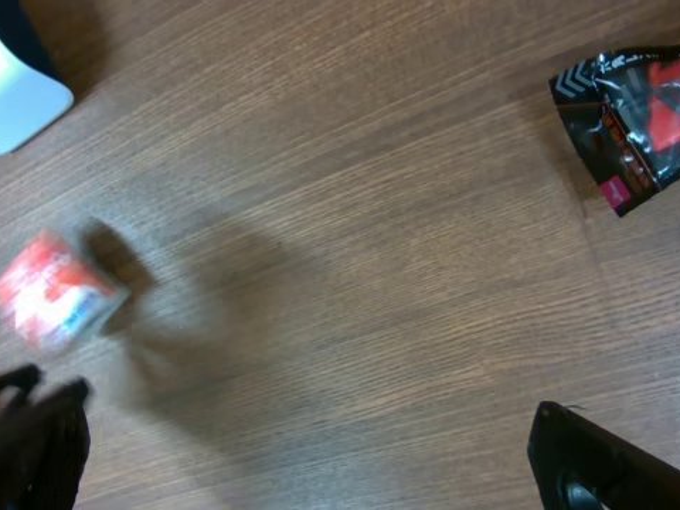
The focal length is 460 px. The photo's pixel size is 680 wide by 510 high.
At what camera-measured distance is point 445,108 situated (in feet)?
0.877

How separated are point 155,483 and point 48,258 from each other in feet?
0.586

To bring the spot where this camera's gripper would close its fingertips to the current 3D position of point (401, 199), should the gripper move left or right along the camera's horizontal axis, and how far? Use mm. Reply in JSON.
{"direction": "right", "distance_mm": 43}

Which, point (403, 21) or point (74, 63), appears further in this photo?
point (74, 63)

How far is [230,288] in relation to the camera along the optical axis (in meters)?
0.300

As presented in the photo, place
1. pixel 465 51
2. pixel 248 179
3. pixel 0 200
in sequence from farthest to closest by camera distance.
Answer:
pixel 0 200, pixel 248 179, pixel 465 51

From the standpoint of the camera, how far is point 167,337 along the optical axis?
0.311m

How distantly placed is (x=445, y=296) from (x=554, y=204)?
0.079 metres

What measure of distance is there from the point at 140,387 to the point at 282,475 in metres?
0.117

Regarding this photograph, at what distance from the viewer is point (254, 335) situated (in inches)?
11.85

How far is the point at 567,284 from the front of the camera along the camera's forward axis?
267mm

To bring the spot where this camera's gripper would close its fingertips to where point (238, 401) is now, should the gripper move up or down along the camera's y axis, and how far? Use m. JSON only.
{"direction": "down", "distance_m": 0.065}

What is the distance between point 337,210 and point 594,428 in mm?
215

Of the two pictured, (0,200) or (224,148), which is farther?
(0,200)

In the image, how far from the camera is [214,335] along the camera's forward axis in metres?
0.306

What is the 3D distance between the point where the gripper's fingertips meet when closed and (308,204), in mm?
203

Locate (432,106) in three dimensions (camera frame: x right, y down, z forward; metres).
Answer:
(0.053, -0.085, 0.268)

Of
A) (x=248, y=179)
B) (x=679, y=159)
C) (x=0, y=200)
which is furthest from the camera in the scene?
(x=0, y=200)

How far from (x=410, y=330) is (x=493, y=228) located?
0.078m

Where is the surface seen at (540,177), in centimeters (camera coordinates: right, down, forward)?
(11.1, -4.3, 26.3)

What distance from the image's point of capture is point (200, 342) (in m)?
0.308

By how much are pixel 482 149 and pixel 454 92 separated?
0.119ft

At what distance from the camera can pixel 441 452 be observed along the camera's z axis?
0.948 ft

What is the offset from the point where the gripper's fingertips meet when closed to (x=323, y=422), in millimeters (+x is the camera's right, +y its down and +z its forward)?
(-4, 75, 205)

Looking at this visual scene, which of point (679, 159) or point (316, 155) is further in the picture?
point (316, 155)

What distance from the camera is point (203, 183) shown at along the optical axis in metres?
0.296

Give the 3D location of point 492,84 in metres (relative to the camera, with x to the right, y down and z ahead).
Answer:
(0.085, -0.096, 0.262)
